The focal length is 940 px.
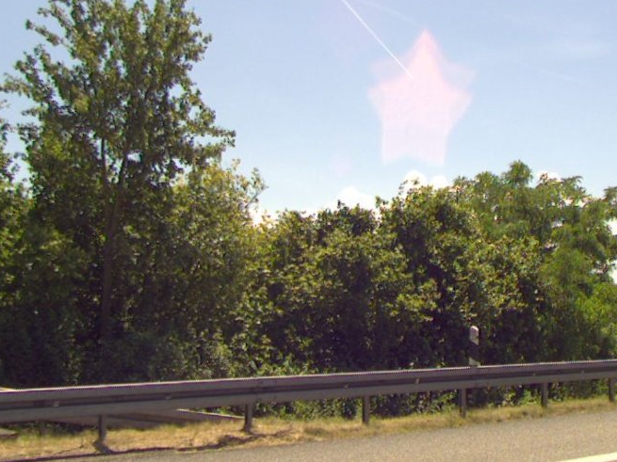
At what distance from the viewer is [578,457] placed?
943cm

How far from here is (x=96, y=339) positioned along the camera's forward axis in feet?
51.6

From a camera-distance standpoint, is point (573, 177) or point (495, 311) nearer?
point (495, 311)

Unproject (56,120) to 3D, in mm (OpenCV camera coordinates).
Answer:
(-3746, -1560, 14232)

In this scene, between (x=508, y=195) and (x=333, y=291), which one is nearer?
(x=333, y=291)

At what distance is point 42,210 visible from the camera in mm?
16136

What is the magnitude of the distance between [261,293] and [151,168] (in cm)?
416

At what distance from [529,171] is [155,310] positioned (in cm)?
1325

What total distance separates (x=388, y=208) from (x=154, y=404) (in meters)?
11.7

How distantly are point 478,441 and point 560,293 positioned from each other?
34.2ft

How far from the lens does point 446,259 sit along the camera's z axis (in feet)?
63.4

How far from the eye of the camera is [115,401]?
991cm

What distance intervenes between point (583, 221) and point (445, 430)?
14.5 metres

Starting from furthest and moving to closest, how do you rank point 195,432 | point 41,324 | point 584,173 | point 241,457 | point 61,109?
1. point 584,173
2. point 61,109
3. point 41,324
4. point 195,432
5. point 241,457

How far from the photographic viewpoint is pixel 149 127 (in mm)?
14422

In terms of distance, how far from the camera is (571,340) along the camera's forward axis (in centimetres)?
2039

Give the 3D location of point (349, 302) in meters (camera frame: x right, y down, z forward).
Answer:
(0.77, 1.28, 17.24)

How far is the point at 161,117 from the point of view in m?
15.2

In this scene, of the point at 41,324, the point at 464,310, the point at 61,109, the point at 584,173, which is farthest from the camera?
the point at 584,173

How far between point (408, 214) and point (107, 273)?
7.11 meters

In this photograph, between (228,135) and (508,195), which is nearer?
(228,135)

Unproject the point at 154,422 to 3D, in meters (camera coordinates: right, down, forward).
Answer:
(-1.94, 2.33, 11.71)

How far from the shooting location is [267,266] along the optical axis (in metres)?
17.6
